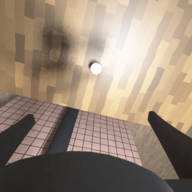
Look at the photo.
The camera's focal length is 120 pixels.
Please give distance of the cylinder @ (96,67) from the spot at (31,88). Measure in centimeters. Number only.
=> 22.4
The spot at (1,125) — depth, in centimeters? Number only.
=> 72.3
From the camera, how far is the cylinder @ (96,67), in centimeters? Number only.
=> 32.3
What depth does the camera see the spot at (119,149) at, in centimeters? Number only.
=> 77.3
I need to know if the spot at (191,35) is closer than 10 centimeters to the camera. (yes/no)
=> no
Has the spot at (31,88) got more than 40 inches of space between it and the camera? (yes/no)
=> no
